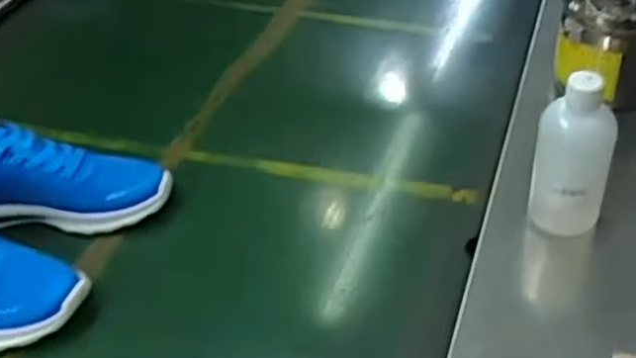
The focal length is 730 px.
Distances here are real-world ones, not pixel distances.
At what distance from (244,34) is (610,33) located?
0.74 m

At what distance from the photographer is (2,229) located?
0.88 meters

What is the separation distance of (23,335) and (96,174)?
192 millimetres

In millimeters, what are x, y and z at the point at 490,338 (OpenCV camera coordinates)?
(161, 148, 659)

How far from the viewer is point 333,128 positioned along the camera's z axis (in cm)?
130.0

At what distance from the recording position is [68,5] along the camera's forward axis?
1340 millimetres

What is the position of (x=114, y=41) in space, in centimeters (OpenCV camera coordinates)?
(-35.2, -25.1, 142.7)

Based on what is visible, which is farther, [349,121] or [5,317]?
[349,121]

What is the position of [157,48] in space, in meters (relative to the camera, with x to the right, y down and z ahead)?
(-0.281, -0.242, 1.440)

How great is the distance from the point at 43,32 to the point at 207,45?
26.8 centimetres

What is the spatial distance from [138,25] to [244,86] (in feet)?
1.04

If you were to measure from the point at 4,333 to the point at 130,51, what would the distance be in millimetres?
789

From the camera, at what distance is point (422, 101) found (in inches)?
52.96

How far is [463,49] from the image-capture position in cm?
120.7

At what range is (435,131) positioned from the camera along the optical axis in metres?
1.36

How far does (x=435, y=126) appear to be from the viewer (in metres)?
1.36

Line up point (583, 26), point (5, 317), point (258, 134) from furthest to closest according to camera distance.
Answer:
point (258, 134) > point (583, 26) > point (5, 317)

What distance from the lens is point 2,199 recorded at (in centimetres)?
85.3

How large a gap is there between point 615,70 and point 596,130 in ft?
0.83

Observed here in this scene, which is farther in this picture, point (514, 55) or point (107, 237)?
point (514, 55)

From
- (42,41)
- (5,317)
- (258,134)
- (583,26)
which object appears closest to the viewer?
(5,317)

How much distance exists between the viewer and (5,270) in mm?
776

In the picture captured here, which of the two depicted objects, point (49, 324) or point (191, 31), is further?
point (191, 31)
